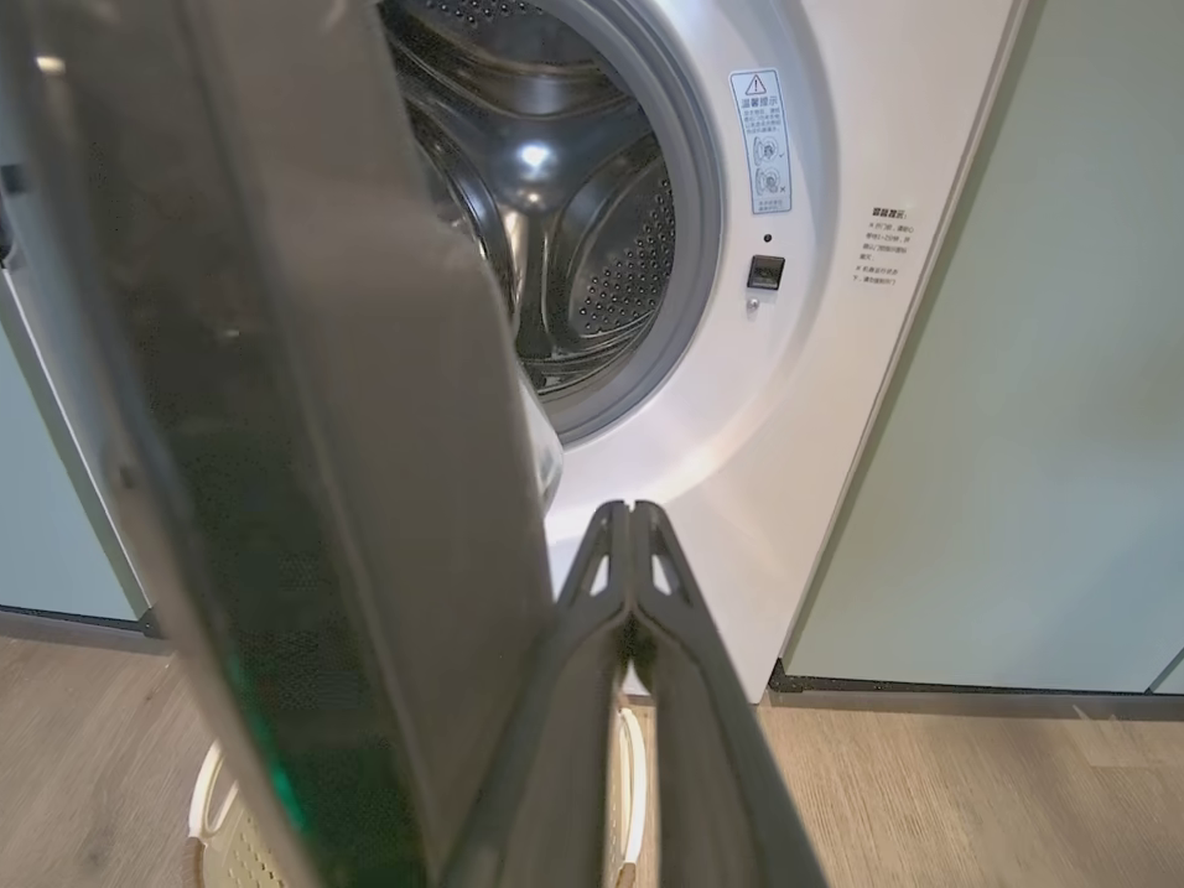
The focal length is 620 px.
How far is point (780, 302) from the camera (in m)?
0.426
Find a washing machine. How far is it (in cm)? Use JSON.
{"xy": [699, 152], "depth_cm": 38.0}
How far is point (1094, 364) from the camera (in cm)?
43.8
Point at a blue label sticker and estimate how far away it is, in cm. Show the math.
Pixel: (759, 99)
Edge pixels: (753, 70), (777, 212)
Span in pixels = sqrt((777 - 753)**2 + (212 - 70)**2) = 144 px
Physical span ~ 8.3 cm
Depth = focal length * physical span / span in pixels = 620 * 8.3 / 144 = 35.7 cm
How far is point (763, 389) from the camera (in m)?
0.457
